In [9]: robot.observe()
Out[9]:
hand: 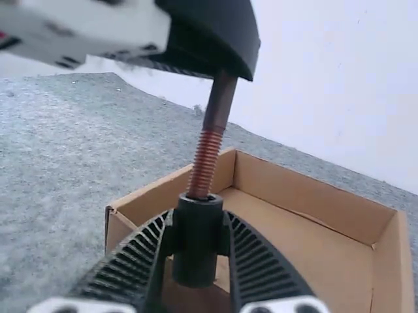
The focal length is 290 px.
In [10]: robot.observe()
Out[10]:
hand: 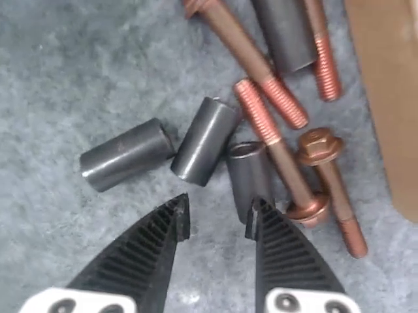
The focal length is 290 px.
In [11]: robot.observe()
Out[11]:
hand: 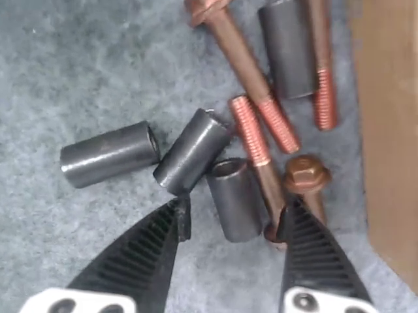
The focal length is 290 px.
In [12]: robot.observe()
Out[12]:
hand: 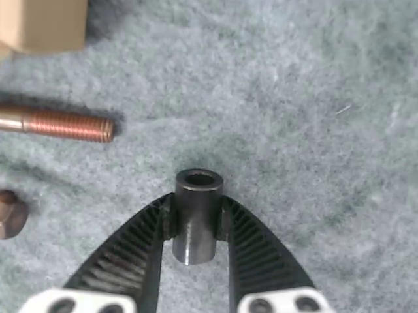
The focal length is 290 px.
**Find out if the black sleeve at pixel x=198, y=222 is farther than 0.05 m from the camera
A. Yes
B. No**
A

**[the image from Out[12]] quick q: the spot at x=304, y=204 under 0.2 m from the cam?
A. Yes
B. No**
A

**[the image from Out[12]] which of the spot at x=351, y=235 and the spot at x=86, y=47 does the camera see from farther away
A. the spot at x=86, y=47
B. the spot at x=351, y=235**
B

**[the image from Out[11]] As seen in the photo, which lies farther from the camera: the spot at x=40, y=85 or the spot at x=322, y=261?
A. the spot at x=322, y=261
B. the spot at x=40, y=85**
B

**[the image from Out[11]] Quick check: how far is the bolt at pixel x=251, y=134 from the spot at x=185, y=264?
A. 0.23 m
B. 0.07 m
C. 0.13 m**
B

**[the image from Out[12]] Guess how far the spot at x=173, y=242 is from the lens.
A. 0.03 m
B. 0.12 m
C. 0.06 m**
B

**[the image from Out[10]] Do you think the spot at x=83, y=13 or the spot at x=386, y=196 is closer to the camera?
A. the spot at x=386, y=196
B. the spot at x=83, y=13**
B

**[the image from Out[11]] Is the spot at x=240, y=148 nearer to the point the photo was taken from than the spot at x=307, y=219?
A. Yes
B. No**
B

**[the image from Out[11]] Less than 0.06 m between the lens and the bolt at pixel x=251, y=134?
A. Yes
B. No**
B

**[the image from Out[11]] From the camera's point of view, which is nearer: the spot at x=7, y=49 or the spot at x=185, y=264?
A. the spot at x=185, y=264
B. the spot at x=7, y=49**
B

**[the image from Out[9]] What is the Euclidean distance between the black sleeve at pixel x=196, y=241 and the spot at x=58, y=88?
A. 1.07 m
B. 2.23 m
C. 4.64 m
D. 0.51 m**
D

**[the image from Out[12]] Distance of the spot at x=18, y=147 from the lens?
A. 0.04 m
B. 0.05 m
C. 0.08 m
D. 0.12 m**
D

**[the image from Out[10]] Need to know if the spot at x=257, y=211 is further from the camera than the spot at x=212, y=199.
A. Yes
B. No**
B

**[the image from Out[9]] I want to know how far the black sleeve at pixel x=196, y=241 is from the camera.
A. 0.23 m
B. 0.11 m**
B

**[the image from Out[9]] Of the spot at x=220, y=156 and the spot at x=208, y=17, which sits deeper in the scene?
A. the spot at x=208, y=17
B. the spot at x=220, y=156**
B

